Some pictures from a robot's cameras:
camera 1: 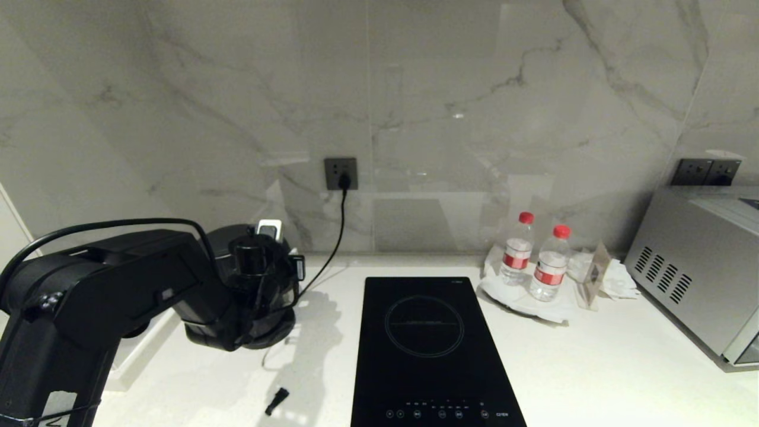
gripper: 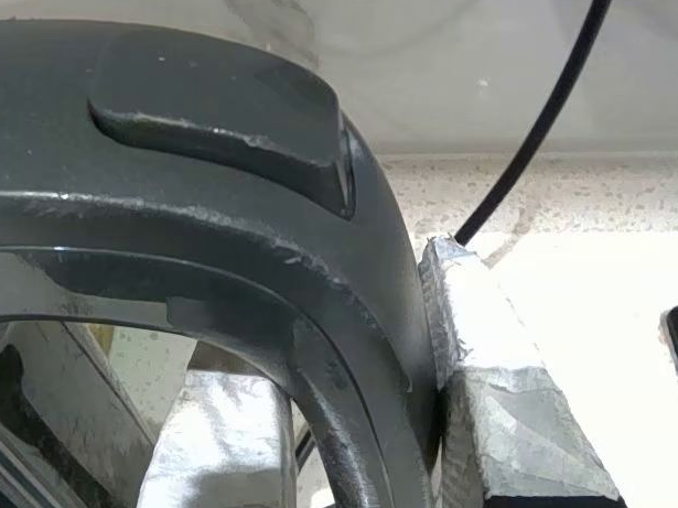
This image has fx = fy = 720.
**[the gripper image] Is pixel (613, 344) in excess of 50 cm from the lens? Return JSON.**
{"value": false}

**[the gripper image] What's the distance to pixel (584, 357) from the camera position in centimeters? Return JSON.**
{"value_cm": 36.0}

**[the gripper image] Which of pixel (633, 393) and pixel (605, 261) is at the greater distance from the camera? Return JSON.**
{"value": "pixel (605, 261)"}

